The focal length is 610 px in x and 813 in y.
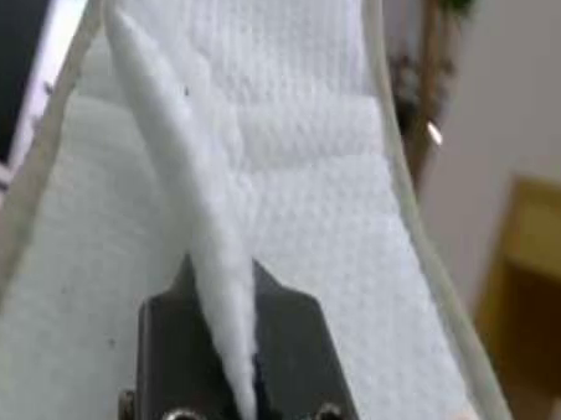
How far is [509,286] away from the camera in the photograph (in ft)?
3.101

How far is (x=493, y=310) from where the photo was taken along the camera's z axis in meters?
0.923

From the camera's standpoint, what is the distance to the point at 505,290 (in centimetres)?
93.9

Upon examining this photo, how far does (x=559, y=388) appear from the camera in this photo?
45.27 inches
